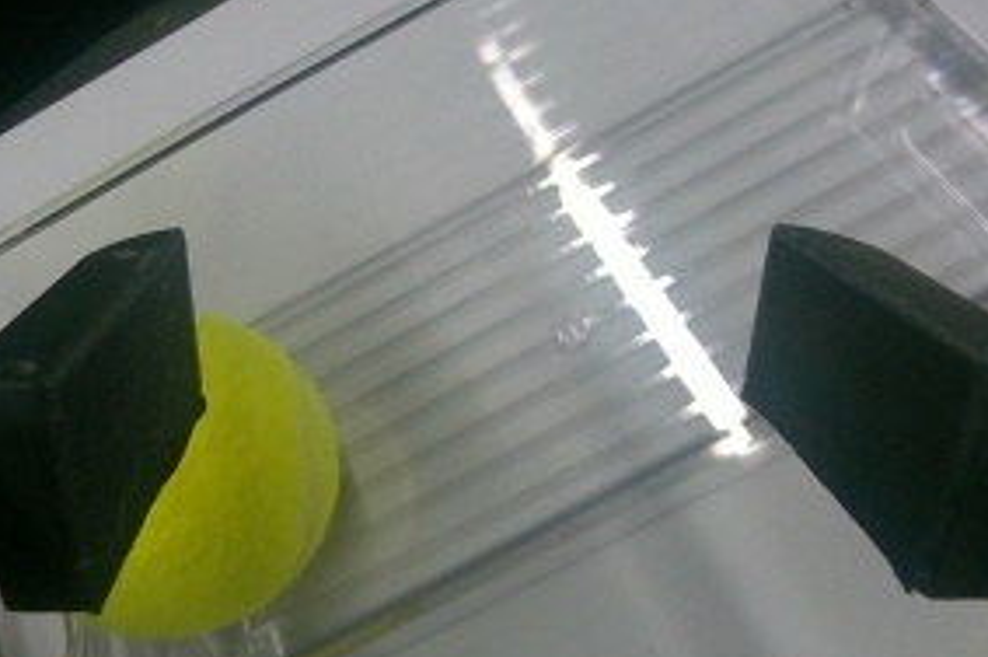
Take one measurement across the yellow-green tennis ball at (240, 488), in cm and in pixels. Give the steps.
Actual size ≈ 5.7 cm
Edges: (189, 635), (286, 358)
Size in the image = √((286 - 189)² + (635 - 358)²) = 293 px
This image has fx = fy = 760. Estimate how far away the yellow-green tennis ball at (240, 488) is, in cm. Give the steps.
Distance from the camera = focal length × actual size / size in the image = 760 × 5.7 / 293 = 14.8 cm
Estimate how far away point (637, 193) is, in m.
0.201
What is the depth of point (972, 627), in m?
0.149
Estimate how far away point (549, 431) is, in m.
0.183
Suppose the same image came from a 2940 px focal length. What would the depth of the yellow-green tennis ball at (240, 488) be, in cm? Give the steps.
Distance from the camera = focal length × actual size / size in the image = 2940 × 5.7 / 293 = 57.2 cm
